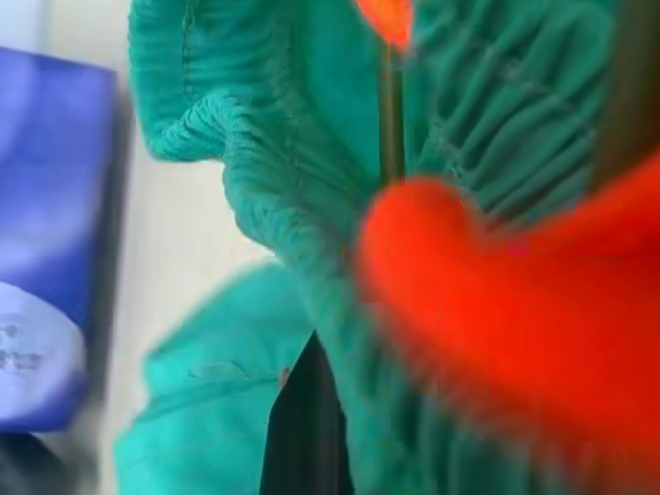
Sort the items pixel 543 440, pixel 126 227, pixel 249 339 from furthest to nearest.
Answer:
pixel 126 227 > pixel 249 339 > pixel 543 440

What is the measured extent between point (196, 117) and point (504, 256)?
0.077 metres

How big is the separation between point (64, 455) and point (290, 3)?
366mm

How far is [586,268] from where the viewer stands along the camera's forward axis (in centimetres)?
7.7

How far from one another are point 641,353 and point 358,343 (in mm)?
36

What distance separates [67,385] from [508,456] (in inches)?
13.99

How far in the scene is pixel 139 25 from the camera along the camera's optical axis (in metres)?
0.129

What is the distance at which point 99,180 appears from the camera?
1.244ft

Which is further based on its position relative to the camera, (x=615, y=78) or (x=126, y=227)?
(x=126, y=227)

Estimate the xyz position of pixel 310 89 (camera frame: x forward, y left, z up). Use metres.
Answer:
(0.133, 0.005, 0.037)

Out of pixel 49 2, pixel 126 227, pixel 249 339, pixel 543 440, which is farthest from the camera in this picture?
pixel 49 2

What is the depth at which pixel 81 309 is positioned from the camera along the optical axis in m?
0.371

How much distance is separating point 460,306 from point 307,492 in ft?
0.102

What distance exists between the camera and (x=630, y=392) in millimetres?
67

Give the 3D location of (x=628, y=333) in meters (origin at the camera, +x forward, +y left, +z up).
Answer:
(0.070, -0.037, -0.011)

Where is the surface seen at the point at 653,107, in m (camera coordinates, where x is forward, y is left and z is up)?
(0.075, -0.044, 0.019)

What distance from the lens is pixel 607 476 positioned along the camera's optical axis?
65 millimetres

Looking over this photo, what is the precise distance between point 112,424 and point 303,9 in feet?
1.085

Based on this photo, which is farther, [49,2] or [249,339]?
[49,2]

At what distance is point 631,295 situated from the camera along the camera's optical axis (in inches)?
2.90

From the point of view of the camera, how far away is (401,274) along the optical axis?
0.084 metres

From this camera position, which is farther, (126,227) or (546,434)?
(126,227)

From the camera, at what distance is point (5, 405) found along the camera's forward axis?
1.146 ft
